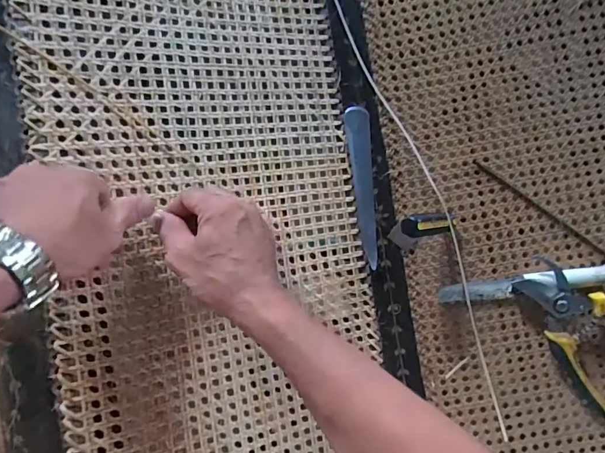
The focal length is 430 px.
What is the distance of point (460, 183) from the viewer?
1.586 ft

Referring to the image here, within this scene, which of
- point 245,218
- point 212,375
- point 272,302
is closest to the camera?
point 272,302

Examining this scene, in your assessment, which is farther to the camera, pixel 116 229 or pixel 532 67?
pixel 532 67

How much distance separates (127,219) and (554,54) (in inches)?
19.09

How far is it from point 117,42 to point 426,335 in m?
0.434

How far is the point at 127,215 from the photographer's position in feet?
1.168

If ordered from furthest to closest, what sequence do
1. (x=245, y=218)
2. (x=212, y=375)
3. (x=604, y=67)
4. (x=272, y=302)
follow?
(x=604, y=67), (x=212, y=375), (x=245, y=218), (x=272, y=302)

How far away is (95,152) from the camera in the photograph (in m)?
0.402

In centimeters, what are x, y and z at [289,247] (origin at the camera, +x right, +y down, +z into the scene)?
(-1.3, 2.2, 46.2)

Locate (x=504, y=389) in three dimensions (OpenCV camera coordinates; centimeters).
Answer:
(22.6, 18.3, 46.6)

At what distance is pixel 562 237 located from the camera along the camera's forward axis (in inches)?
18.25

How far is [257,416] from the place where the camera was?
1.419 ft

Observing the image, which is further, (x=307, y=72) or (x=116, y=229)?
(x=307, y=72)

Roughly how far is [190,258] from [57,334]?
0.139m

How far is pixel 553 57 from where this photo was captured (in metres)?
0.476

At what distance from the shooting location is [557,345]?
0.445m

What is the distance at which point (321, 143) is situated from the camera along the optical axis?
1.599ft

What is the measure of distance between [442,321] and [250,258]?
0.254 meters

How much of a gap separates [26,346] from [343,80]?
0.405 meters

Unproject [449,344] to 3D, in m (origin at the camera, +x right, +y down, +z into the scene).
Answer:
(0.166, 0.134, 0.475)

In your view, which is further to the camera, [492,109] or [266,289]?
[492,109]

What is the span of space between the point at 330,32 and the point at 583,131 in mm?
314

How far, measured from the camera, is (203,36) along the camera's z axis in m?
0.458
